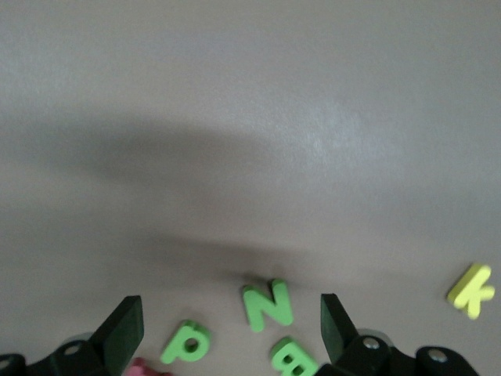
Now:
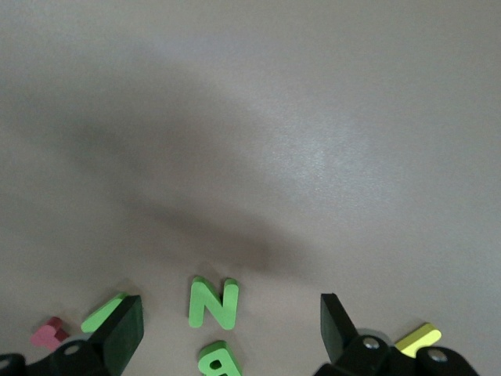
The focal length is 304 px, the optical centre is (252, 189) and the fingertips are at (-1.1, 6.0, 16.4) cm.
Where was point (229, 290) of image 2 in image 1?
[278, 289]
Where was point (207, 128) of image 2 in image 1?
[211, 155]
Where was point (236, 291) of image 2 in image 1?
[284, 289]
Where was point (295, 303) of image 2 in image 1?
[341, 284]
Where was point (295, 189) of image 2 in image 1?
[306, 182]
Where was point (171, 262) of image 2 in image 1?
[218, 280]
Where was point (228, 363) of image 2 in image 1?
[299, 354]
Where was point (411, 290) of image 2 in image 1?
[447, 237]
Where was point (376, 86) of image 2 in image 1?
[349, 65]
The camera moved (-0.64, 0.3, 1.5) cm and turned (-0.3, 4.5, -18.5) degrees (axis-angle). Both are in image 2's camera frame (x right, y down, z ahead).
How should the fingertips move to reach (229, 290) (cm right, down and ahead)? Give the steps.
In image 1: (278, 289)
Lens distortion: small
Corrected for the turn = (278, 289) rotated by (0.3, -4.5, 18.5) degrees = (222, 287)
Disparity in x = 222 - 229 = -7 px, too small to triangulate
Estimated depth ≈ 18.7 cm
Right of the camera = (x - centre x) · depth / focal length = (229 - 252) · 18.7 / 304 = -1.4 cm
Down from the camera = (y - centre y) · depth / focal length = (290 - 189) · 18.7 / 304 = 6.2 cm
Offset = (right, down, depth) - fingertips = (-1.4, 6.2, 18.7) - (-1.1, 6.0, 16.4) = (-0.3, 0.2, 2.3) cm
If I closed now, would that point be between the fingertips? no
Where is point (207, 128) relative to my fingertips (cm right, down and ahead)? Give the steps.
In image 1: (211, 155)
Lens distortion: small
Corrected for the turn = (211, 155) rotated by (0.3, -4.5, 18.5) degrees = (200, 138)
Disparity in y = 138 - 128 = 10 px
Pixels from centre = 138 - 189 = -51 px
Depth = (focal length · move down - pixels from centre · move ahead) / disparity = (304 · 0.3 - (-51) · 1.5) / 10 = (91.2 - (-76.5)) / 10 = 167.7 / 10 = 16.8 cm
Right of the camera = (x - centre x) · depth / focal length = (207 - 252) · 16.8 / 304 = -2.5 cm
Down from the camera = (y - centre y) · depth / focal length = (128 - 189) · 16.8 / 304 = -3.4 cm
Offset = (right, down, depth) - fingertips = (-2.5, -3.4, 16.8) - (-1.1, 6.0, 16.4) = (-1.4, -9.4, 0.4) cm
If I closed now, would that point be between the fingertips? no
